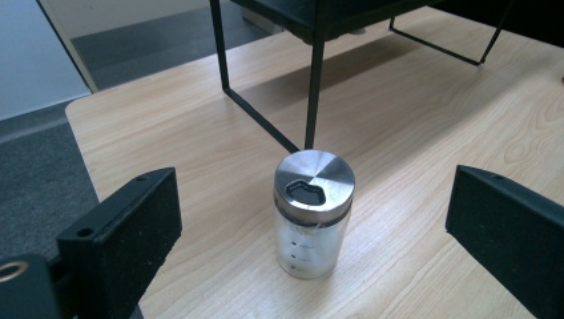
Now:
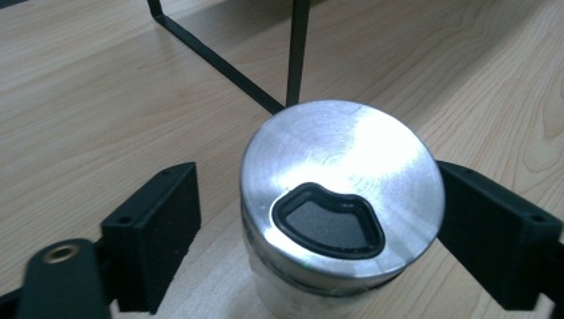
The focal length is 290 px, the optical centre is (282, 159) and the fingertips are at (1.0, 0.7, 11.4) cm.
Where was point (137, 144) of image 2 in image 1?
[207, 170]
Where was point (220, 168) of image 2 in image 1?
[260, 188]
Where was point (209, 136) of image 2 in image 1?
[254, 168]
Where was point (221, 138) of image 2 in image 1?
[261, 171]
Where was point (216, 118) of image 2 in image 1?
[258, 158]
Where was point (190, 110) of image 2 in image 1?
[242, 152]
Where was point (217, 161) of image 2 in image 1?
[258, 184]
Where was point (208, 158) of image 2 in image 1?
[252, 182]
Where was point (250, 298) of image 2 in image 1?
[271, 263]
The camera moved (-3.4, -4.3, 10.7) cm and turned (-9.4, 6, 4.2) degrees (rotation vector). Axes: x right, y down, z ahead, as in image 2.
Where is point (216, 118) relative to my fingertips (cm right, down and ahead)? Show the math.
Match in image 1: (258, 158)
Lens distortion: small
With the camera's turn undone = (258, 158) rotated by (9.4, -6, -4.2) degrees = (225, 113)
Parallax in x = 225 - 216 = 9 px, too small to triangulate
Estimated depth: about 34.1 cm
Right of the camera = (x - centre x) * depth / focal length = (216 - 282) * 34.1 / 290 = -7.8 cm
Down from the camera = (y - centre y) * depth / focal length = (118 - 159) * 34.1 / 290 = -4.8 cm
Offset = (right, down, depth) - fingertips = (-7.8, -4.8, 34.1) - (1.0, 0.7, 11.4) = (-8.8, -5.5, 22.7) cm
Is that point where the fingertips would close? no
